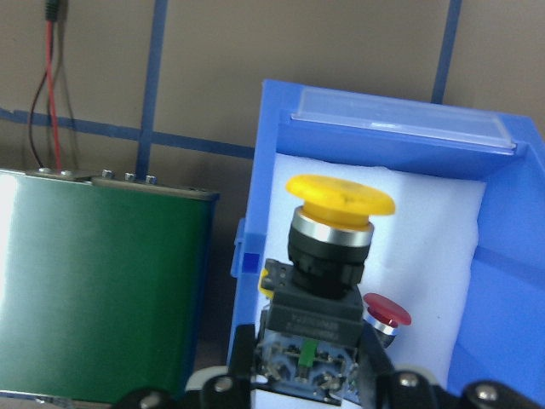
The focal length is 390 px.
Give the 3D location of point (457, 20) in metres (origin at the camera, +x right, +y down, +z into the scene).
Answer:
(0.154, -0.156, 0.336)

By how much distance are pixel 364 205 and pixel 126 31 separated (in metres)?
0.265

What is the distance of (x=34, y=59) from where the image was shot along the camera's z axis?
307mm

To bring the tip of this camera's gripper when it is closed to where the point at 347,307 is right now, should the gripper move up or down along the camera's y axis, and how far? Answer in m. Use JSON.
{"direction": "up", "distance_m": 0.021}

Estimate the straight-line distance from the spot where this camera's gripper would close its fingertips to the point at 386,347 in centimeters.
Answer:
18.9

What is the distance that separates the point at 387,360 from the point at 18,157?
319 millimetres

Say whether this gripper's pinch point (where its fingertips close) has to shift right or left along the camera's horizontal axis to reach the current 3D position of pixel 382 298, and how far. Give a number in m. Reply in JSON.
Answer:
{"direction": "right", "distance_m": 0.078}

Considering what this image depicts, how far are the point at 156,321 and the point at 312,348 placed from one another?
159 millimetres

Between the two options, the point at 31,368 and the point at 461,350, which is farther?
the point at 461,350

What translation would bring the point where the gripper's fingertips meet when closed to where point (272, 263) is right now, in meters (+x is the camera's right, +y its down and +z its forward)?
(-0.013, -0.035, 0.003)

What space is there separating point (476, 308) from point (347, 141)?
0.596 ft

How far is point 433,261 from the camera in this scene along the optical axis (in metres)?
0.340

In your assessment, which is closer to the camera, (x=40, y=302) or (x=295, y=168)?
(x=40, y=302)

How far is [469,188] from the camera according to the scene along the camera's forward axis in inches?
13.16

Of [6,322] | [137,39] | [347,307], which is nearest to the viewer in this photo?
[347,307]

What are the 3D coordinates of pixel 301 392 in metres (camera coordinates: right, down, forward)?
(0.009, 0.072, 0.149)

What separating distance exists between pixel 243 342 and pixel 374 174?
22.2 centimetres

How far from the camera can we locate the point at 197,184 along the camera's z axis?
32.8 centimetres

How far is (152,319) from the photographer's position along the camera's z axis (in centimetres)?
27.0

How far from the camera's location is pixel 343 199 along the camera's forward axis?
5.65 inches

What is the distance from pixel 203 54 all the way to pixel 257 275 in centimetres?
19.9

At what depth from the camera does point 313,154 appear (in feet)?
1.044

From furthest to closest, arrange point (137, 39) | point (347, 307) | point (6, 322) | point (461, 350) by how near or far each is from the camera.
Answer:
point (461, 350) → point (137, 39) → point (6, 322) → point (347, 307)

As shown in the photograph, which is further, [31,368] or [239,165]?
[239,165]

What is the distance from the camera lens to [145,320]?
0.269 metres

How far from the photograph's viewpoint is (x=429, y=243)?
338 millimetres

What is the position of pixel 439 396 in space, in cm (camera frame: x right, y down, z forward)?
(4.6, 5.5, 11.1)
